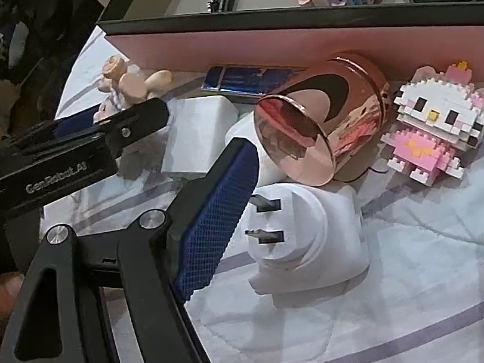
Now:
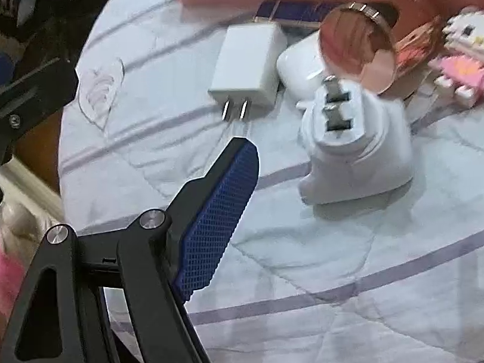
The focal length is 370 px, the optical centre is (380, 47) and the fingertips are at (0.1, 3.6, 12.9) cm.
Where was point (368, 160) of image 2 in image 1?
[310, 265]
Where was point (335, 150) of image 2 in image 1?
[271, 260]
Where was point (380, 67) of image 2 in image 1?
[320, 156]
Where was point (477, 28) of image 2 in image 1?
[430, 101]
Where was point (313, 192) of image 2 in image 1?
[264, 286]
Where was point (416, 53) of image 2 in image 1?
[367, 128]
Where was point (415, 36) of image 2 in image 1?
[366, 109]
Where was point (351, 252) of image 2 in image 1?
[312, 337]
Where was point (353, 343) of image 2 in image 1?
out of view
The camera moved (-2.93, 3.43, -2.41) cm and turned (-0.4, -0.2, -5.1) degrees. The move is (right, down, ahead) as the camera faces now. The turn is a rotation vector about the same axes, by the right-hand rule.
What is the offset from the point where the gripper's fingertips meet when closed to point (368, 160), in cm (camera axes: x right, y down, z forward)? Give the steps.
Match in image 1: (310, 265)
Lens distortion: too large to triangulate
Depth ≈ 14.8 cm
Right of the camera ≈ -0.5 cm
Down from the camera ≈ 4.7 cm
From the fingertips = (right, down, depth) - fingertips = (-0.5, 4.7, 14.8) - (0.1, 3.6, 12.9) = (-0.6, 1.1, 1.9) cm
Would closing now pinch that exact spot? no
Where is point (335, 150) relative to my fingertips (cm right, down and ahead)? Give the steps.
Match in image 1: (271, 260)
Lens distortion: too large to triangulate
Depth ≈ 14.2 cm
Right of the camera ≈ -1.8 cm
Down from the camera ≈ 4.1 cm
From the fingertips = (right, down, depth) - fingertips = (-1.8, 4.1, 14.2) - (0.1, 3.6, 12.9) = (-1.9, 0.5, 1.3) cm
Would closing now pinch that exact spot? maybe
